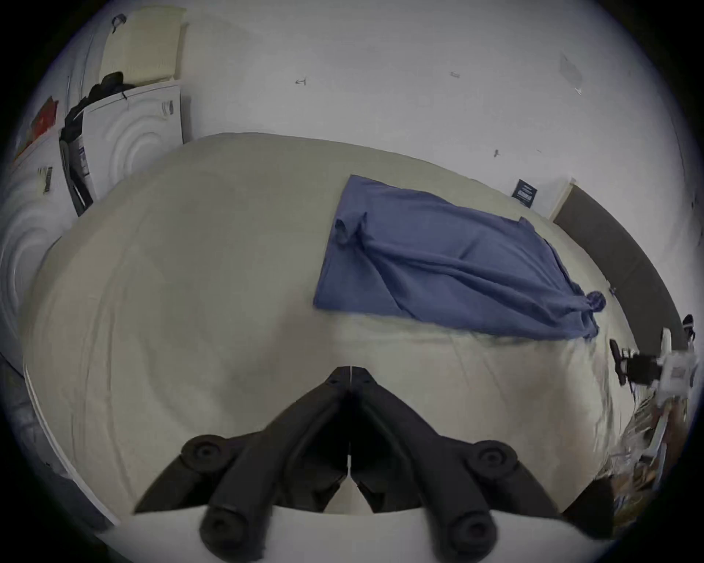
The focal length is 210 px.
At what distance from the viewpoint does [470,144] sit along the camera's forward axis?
75.0 cm

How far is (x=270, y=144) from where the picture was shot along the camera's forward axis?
0.570 meters

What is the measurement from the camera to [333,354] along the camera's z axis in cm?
16.3

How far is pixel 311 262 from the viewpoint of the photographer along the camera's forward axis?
226 mm

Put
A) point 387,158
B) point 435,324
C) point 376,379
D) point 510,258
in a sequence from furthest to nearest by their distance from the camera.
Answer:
point 387,158 → point 510,258 → point 435,324 → point 376,379

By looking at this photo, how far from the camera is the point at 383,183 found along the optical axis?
1.347 ft

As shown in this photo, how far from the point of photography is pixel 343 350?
0.167 m

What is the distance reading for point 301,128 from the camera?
76.6 centimetres

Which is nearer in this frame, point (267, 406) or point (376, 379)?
point (267, 406)

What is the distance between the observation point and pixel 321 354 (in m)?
0.162

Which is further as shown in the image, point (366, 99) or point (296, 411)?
point (366, 99)

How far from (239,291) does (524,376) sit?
328mm

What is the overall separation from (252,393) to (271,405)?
0.017 m

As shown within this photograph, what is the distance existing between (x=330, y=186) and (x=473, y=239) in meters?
0.283

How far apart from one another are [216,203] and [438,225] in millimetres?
372

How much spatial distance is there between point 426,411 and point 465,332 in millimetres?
98

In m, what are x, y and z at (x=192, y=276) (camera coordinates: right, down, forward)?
(-0.172, -0.006, 0.182)

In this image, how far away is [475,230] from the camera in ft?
1.152

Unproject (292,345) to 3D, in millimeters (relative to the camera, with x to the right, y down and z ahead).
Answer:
(-49, 52, 161)

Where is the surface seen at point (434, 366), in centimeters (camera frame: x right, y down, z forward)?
(7.4, 7.6, 17.0)

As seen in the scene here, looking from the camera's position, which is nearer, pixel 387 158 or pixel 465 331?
pixel 465 331

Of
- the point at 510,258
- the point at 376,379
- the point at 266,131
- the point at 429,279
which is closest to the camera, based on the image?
the point at 376,379

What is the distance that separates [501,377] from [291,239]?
291 millimetres
